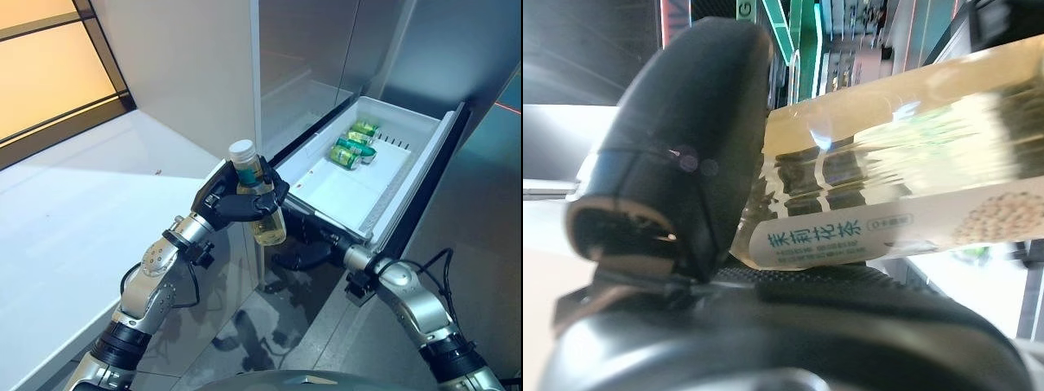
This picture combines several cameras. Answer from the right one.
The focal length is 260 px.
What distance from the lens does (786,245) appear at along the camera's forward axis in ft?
0.268

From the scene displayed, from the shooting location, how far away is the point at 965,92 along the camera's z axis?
9.1 centimetres

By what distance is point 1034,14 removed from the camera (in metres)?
0.161

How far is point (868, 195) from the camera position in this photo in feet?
0.284

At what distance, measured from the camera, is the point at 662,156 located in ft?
0.171

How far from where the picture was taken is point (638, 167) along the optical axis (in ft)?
0.164

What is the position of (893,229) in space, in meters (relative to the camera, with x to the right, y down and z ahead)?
(0.033, 0.011, 0.083)

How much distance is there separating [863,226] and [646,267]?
6.1 cm

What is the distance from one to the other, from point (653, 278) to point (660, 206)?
0.054 ft

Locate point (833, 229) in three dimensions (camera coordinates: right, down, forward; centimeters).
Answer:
(1.5, 1.1, 8.2)

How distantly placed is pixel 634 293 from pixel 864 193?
7.0 centimetres

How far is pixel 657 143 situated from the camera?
52 millimetres

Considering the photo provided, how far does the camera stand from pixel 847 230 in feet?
0.270

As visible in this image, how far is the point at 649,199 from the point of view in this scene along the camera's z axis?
0.049 m

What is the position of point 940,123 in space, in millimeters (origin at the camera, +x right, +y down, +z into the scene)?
(51, -23, 90)

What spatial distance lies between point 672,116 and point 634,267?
1.34 inches
